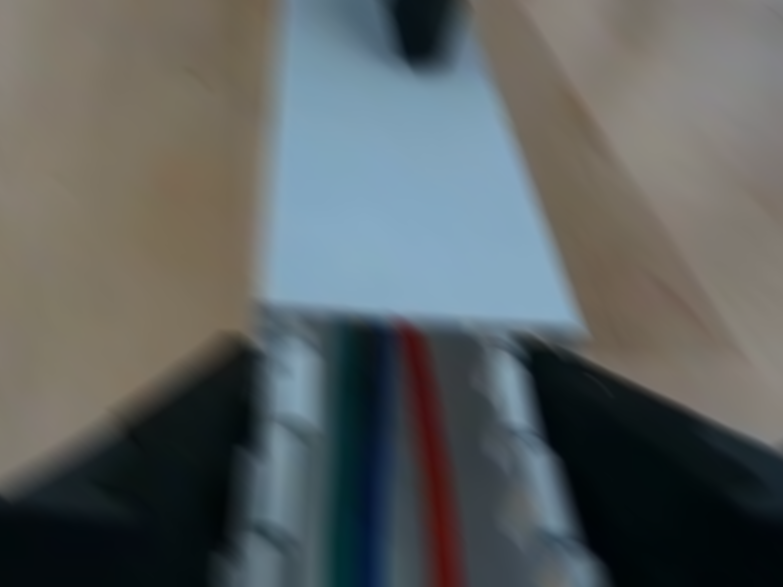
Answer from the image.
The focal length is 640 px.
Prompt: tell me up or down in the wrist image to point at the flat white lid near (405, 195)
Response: Up

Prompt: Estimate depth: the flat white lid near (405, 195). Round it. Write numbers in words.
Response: Five inches

